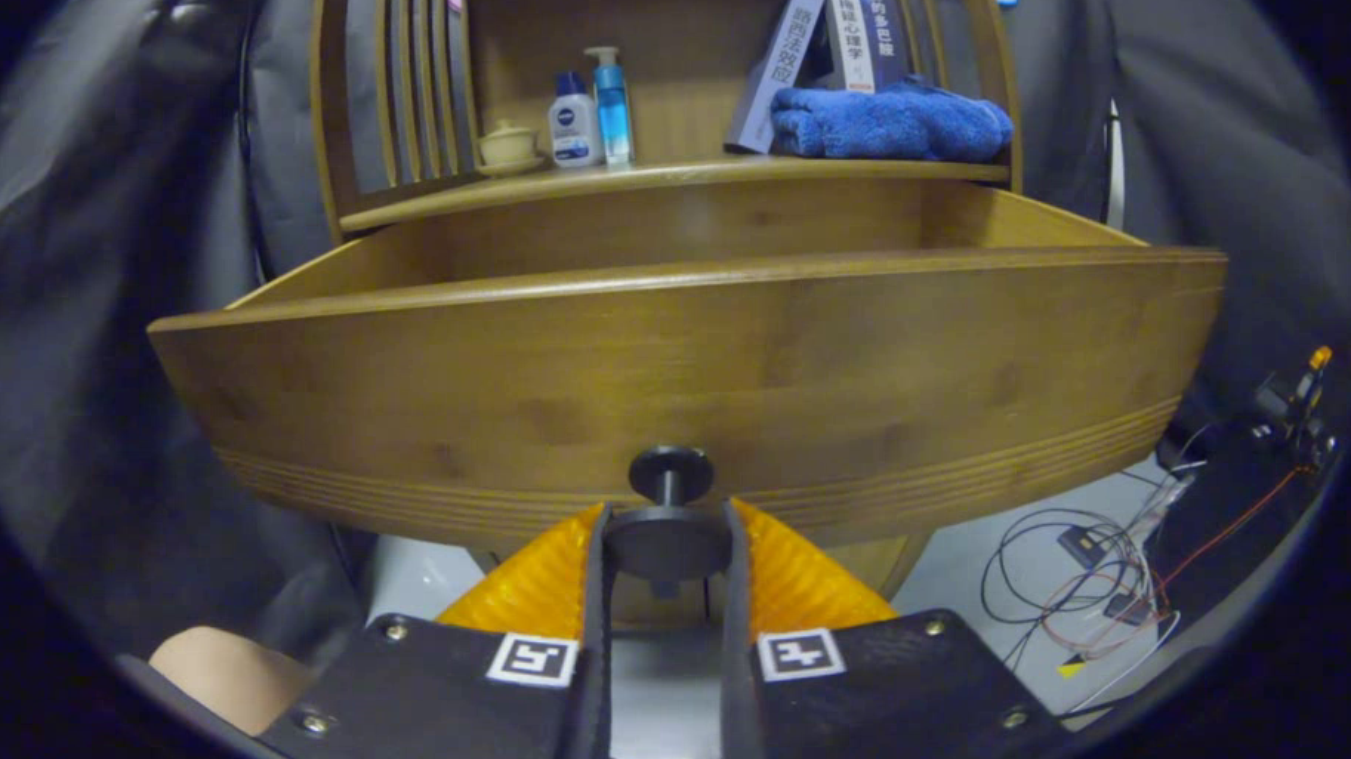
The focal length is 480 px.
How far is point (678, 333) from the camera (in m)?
0.141
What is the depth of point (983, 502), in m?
0.172
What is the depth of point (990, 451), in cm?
16.2
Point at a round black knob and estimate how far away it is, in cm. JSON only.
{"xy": [669, 474], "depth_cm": 14.8}
